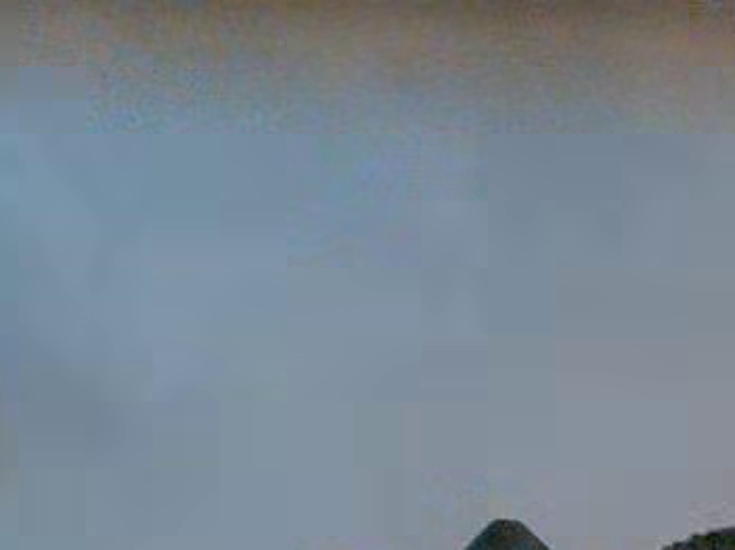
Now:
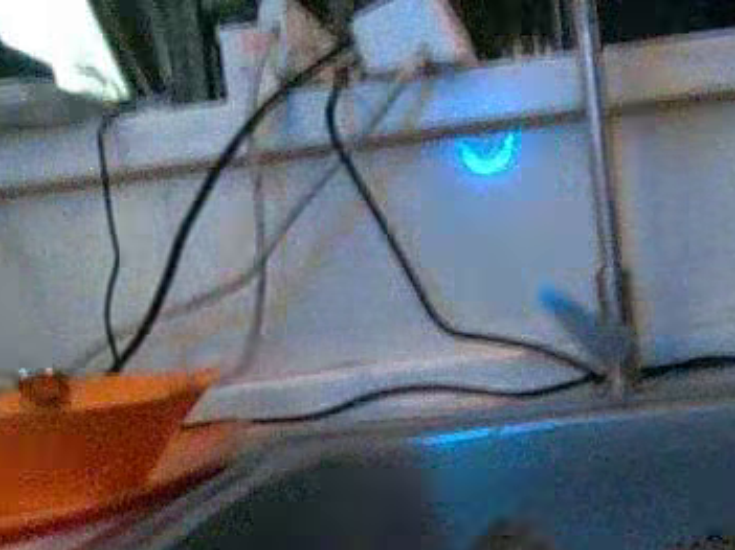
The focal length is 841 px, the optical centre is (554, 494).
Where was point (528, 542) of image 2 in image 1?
on the gripper
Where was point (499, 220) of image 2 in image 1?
out of view
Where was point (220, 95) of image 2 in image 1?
out of view
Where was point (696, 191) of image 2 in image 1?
out of view
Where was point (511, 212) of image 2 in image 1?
out of view
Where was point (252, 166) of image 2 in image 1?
out of view
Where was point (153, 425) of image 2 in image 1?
out of view
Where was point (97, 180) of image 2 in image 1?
out of view
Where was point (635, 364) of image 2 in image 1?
out of view
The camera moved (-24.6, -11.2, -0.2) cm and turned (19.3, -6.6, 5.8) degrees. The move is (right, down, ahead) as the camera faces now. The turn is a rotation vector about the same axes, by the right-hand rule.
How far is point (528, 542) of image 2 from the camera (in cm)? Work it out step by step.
Match in image 1: it moves with the camera, so can't triangulate
Depth by eye ≈ 9.6 cm
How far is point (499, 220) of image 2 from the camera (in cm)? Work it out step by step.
Match in image 1: out of view, so can't triangulate
Depth by eye ≈ 61.4 cm
